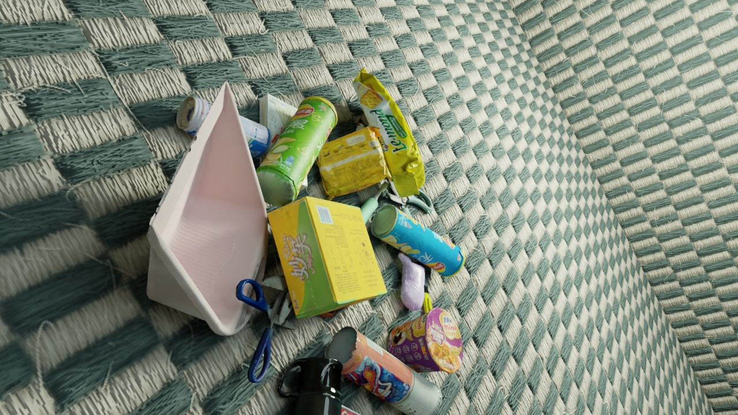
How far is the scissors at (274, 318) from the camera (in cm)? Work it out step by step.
Edge pixels: (246, 278), (260, 381)
Physical size parallel to the image plane ≈ 13.9 cm
Apparent size = sqrt((260 - 246)^2 + (381 - 278)^2) = 104 px
Focal length ≈ 530 px
Distance from the camera = focal length * physical size / apparent size = 530 * 13.9 / 104 = 70.8 cm
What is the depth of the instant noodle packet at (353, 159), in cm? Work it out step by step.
Edge pixels: (320, 175), (382, 150)
Physical size parallel to the image plane ≈ 12.1 cm
Apparent size = sqrt((382 - 320)^2 + (175 - 150)^2) = 67 px
Distance from the camera = focal length * physical size / apparent size = 530 * 12.1 / 67 = 95.7 cm
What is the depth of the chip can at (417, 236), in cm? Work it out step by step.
Edge pixels: (374, 214), (461, 268)
Physical size parallel to the image plane ≈ 20.5 cm
Apparent size = sqrt((461 - 374)^2 + (268 - 214)^2) = 102 px
Distance from the camera = focal length * physical size / apparent size = 530 * 20.5 / 102 = 106.5 cm
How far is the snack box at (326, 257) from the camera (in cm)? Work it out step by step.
Edge pixels: (306, 196), (342, 308)
Physical size parallel to the image plane ≈ 18.0 cm
Apparent size = sqrt((342 - 306)^2 + (308 - 196)^2) = 118 px
Distance from the camera = focal length * physical size / apparent size = 530 * 18.0 / 118 = 80.8 cm
